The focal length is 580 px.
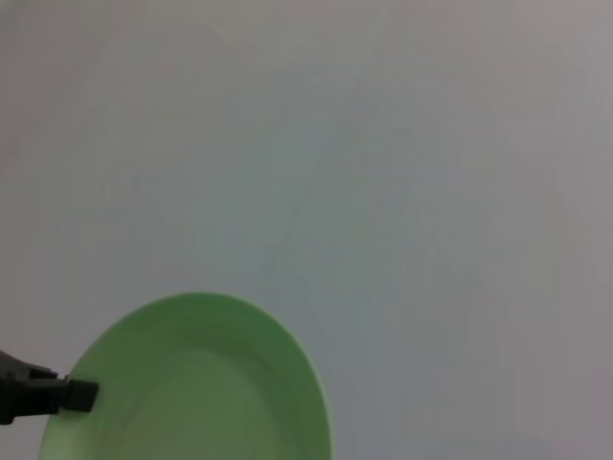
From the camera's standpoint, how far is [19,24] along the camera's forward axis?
1.081 metres

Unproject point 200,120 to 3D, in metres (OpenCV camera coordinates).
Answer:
(-0.166, -0.164, 0.860)

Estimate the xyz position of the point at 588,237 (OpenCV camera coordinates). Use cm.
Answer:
(29.9, 0.6, 63.6)

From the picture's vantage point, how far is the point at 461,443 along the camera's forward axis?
0.582m

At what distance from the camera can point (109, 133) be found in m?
0.890

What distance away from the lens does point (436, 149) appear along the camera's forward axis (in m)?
0.743

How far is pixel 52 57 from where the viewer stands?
1012mm

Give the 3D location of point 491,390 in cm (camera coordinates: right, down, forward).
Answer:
(18.2, 16.2, 59.6)

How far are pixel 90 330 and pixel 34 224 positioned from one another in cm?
20.4

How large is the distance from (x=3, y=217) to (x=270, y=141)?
417mm

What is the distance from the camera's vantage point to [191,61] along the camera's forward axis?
3.007 ft

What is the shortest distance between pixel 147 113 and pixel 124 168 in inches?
3.87

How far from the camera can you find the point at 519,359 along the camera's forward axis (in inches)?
23.64

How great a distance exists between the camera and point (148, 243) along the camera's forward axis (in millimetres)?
789

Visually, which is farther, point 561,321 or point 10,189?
point 10,189

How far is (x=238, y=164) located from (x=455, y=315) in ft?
1.201

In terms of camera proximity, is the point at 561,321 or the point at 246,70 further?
the point at 246,70

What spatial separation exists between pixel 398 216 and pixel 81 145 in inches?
19.90

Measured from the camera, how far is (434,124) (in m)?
0.760

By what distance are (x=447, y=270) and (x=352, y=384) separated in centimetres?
16.8

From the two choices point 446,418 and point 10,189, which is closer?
point 446,418
